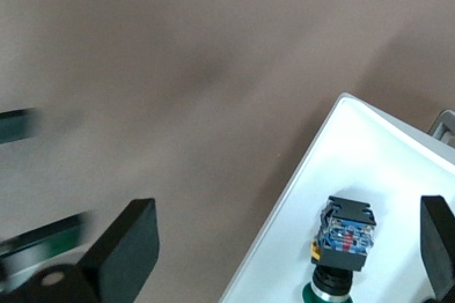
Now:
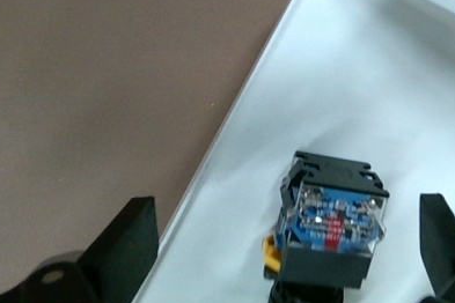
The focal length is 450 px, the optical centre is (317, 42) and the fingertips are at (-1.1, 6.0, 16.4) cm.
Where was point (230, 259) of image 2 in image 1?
[293, 251]
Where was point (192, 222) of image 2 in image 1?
[273, 230]
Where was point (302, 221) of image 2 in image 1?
[331, 235]
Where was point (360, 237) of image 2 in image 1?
[361, 245]
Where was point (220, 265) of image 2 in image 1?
[287, 255]
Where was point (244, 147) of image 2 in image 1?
[301, 193]
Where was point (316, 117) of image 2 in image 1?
[340, 179]
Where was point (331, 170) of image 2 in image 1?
[347, 208]
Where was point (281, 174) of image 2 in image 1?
[321, 207]
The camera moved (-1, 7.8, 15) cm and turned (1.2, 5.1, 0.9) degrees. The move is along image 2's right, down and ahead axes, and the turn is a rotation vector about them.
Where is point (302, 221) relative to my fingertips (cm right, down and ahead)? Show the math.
In image 1: (331, 235)
Lens distortion: small, but there's too little parallax to triangulate reliably
Depth ≈ 16.6 cm
Right of the camera = (x − centre x) × depth ÷ focal length = (302 − 317) × 16.6 ÷ 450 = -0.6 cm
Down from the camera = (y − centre y) × depth ÷ focal length = (221 − 42) × 16.6 ÷ 450 = 6.6 cm
Offset = (right, down, depth) − fingertips = (-0.6, 6.6, 16.6) − (-1.1, 6.0, 16.4) = (0.5, 0.6, 0.2) cm
Between the fingers? yes
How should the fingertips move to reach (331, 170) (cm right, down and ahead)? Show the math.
In image 1: (347, 208)
Lens distortion: small
With the camera's turn undone = (347, 208) rotated by (-1.2, -5.1, -0.9) degrees = (310, 218)
Disparity in y = 218 − 170 = 48 px
Pixels from centre = 218 − 42 = 176 px
Depth = (focal length × move down − pixels from centre × move ahead) ÷ disparity = (450 × 7.8 − 176 × 15) ÷ 48 = (3510 − 2640) ÷ 48 = 870 ÷ 48 = 18.1 cm
Right of the camera = (x − centre x) × depth ÷ focal length = (331 − 317) × 18.1 ÷ 450 = 0.6 cm
Down from the camera = (y − centre y) × depth ÷ focal length = (170 − 42) × 18.1 ÷ 450 = 5.1 cm
Offset = (right, down, depth) − fingertips = (0.6, 5.1, 18.1) − (-1.1, 6.0, 16.4) = (1.7, -0.9, 1.7) cm
Between the fingers? no
